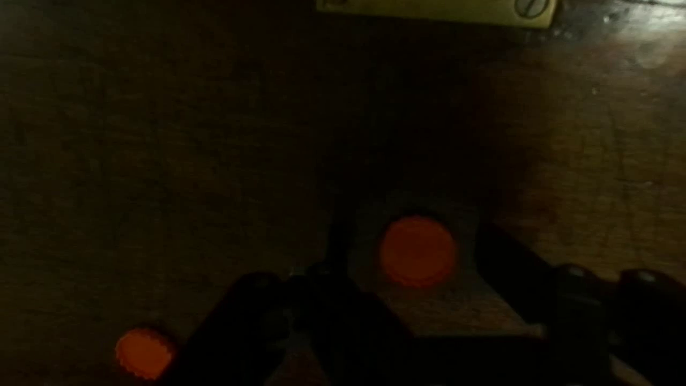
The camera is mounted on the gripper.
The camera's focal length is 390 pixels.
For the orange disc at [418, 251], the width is 3.1 cm.
